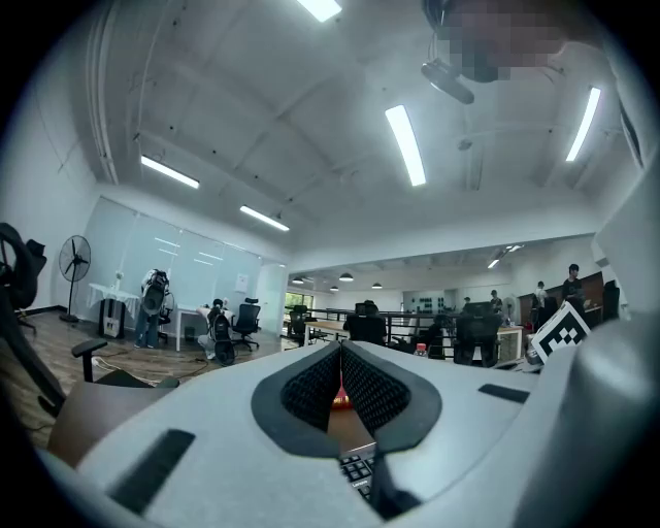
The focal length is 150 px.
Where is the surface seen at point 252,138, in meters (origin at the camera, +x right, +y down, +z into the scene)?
(-1.510, -2.304, 2.200)

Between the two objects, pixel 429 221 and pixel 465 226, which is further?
pixel 429 221

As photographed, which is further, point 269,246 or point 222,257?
point 269,246

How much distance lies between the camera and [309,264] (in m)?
4.542

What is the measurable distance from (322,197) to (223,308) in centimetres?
338.0

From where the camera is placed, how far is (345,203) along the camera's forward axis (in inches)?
159.13

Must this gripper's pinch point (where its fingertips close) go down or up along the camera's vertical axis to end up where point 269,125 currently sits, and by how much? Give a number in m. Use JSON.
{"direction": "up", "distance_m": 2.302}

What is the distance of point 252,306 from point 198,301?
127.6 centimetres

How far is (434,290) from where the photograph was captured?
17.470 feet

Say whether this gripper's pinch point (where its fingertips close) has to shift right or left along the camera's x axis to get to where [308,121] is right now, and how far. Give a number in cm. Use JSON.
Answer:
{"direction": "left", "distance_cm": 42.7}

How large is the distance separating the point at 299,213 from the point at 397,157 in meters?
2.811

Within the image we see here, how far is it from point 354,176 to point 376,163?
0.591m

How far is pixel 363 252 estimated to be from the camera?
141.50 inches

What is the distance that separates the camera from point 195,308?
109.18 inches

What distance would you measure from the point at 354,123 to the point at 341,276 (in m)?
4.435

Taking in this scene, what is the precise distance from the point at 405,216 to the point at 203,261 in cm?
475.3

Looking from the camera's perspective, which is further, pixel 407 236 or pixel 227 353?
pixel 407 236

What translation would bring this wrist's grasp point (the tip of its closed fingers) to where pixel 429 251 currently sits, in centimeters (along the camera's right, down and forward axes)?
(180.9, -31.0, 262.0)

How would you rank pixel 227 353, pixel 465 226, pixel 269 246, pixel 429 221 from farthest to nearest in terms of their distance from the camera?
pixel 269 246 > pixel 429 221 > pixel 465 226 > pixel 227 353

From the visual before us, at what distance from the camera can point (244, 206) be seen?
2849 millimetres

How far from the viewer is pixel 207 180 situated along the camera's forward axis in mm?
2887

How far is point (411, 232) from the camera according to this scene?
3.008 metres

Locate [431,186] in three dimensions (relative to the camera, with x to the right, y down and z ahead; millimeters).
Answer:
(2147, -1744, 2935)

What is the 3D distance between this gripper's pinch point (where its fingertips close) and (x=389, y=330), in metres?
3.254

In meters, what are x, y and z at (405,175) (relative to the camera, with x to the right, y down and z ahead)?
(1.498, -1.877, 2.879)

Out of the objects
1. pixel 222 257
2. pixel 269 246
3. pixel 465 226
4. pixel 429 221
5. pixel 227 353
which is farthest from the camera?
pixel 269 246

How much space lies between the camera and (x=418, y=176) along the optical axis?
1.864m
